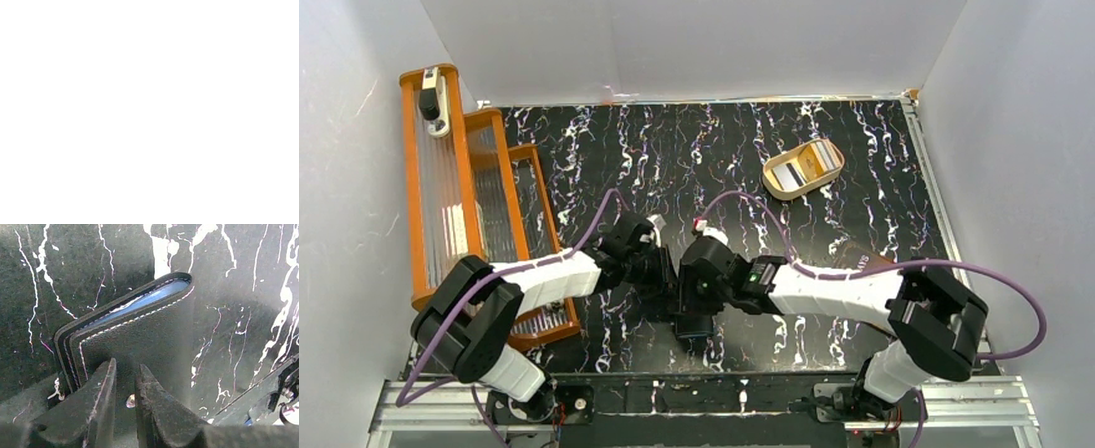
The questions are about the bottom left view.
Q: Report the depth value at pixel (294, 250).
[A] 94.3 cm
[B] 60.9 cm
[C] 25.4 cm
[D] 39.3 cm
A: [C]
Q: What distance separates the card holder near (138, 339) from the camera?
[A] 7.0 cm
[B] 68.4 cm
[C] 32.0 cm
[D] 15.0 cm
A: [D]
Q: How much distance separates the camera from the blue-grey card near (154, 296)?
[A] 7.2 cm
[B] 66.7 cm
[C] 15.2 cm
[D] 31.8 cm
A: [C]
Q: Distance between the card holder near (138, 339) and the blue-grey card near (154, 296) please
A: 2.2 cm
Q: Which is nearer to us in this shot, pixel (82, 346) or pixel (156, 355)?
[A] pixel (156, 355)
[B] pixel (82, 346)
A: [B]
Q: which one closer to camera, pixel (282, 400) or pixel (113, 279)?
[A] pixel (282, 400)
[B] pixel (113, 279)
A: [B]
